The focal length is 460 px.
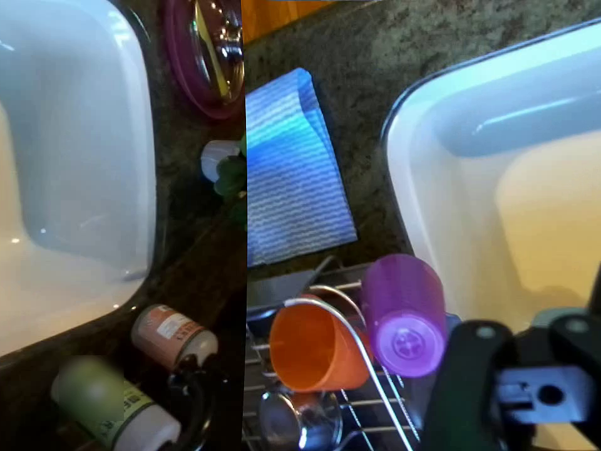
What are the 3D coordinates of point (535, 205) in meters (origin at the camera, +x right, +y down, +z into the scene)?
(0.202, -0.017, 0.385)

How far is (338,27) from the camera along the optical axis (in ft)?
1.336

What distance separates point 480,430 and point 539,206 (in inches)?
13.87

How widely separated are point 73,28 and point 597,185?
0.435m

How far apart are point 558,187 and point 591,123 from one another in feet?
0.183

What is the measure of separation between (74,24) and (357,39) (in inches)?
9.06

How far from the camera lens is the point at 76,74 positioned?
38.2 cm

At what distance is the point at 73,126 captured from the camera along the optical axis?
39.9 cm

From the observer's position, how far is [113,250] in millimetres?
434

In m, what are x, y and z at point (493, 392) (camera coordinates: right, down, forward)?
(0.039, 0.034, 0.092)

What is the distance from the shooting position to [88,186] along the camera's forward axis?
1.363 feet

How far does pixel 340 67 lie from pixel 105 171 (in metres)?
0.229

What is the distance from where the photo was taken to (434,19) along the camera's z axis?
1.333ft

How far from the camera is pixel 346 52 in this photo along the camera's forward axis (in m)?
0.413

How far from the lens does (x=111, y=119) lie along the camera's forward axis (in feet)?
1.316

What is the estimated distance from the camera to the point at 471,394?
0.089 metres

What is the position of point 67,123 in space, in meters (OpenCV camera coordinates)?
(-0.195, -0.085, 0.397)
